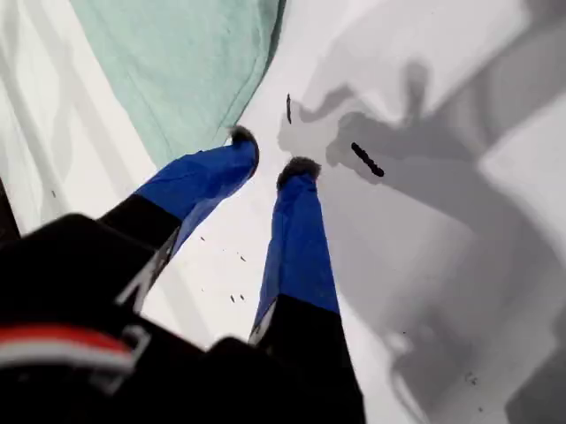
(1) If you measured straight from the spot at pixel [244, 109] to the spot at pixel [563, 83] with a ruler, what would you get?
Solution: 5.9 in
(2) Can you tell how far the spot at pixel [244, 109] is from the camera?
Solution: 9.2 in
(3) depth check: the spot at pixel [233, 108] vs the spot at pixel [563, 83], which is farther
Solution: The spot at pixel [233, 108]
